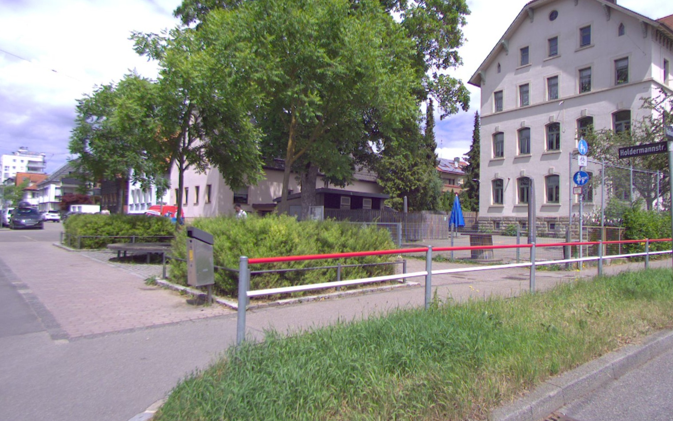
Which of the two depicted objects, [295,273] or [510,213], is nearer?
[295,273]

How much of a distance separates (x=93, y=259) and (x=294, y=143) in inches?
301

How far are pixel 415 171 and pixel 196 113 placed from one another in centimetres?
2648

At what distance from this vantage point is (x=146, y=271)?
10.7 metres

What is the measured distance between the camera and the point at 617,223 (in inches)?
576

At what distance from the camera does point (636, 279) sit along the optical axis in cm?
767

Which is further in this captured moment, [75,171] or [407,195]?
[407,195]

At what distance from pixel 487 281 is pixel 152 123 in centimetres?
893

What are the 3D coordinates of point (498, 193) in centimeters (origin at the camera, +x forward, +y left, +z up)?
(3653, -1375, 139)

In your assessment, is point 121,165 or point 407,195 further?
point 407,195

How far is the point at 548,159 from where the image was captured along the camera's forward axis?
32.1 meters

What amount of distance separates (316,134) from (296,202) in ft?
62.6

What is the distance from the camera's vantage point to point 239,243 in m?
7.24

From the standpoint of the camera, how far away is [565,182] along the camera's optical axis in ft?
101

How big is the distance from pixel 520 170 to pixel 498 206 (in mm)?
3344

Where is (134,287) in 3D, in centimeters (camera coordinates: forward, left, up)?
(838, 375, -137)

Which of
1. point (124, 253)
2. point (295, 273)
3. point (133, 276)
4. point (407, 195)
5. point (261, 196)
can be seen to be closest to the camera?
point (295, 273)

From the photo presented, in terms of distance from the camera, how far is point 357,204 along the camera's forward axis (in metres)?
28.6

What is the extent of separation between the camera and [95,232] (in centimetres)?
1645

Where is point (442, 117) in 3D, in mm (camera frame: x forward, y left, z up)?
(20830, -5097, 4292)

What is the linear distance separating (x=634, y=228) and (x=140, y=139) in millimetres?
16277

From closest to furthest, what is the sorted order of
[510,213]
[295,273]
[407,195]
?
[295,273] → [510,213] → [407,195]

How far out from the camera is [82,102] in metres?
13.4
